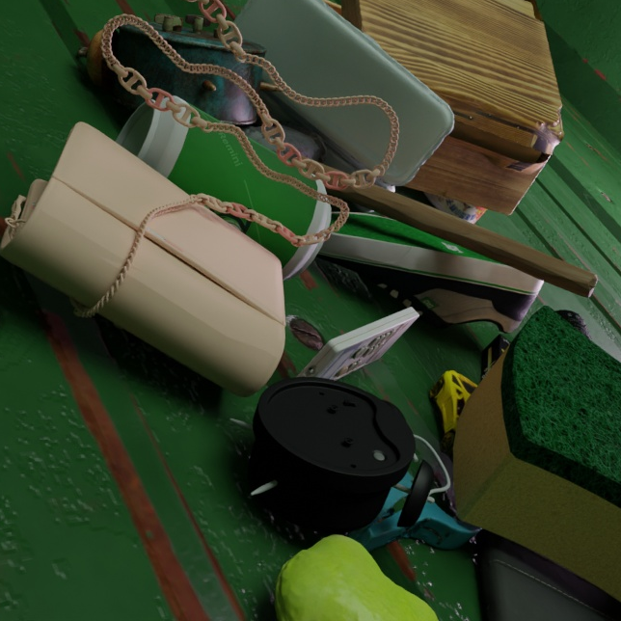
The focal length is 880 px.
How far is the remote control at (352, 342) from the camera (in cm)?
61.5
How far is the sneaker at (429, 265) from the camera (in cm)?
77.2
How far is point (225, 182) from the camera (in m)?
0.562
